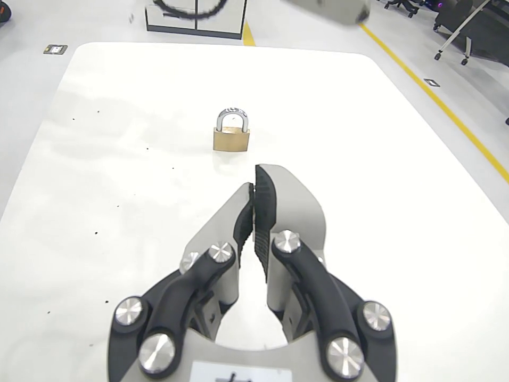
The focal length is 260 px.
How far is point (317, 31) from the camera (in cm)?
257.6
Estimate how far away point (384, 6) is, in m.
3.618
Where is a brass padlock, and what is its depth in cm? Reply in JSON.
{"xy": [229, 138], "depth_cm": 32.1}
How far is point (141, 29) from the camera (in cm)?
191.4
